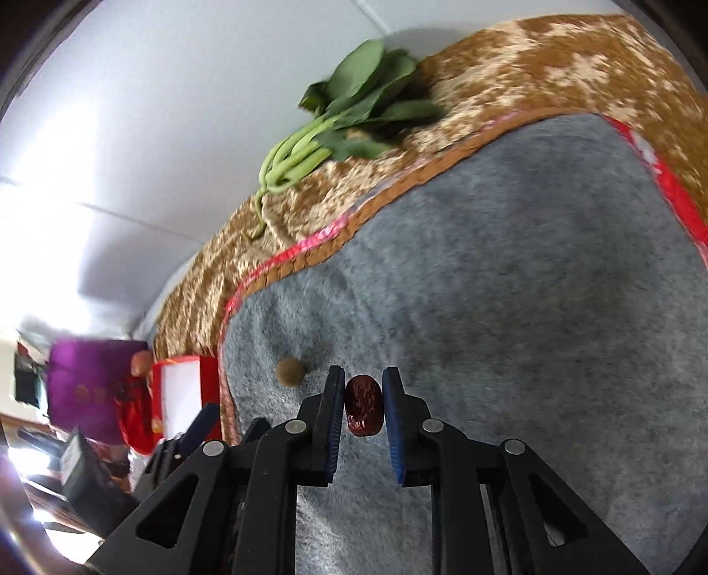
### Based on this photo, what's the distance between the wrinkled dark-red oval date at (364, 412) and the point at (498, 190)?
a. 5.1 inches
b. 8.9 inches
a

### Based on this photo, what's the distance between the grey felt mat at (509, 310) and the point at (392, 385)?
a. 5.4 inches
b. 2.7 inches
b

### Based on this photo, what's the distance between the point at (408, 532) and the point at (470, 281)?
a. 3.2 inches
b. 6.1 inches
b

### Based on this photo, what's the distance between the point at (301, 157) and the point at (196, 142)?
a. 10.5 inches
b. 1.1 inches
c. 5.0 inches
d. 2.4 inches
c

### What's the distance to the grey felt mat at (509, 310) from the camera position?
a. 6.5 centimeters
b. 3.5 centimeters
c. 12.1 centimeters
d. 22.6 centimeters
c

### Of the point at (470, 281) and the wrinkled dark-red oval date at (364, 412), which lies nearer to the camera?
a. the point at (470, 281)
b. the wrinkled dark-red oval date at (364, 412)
b

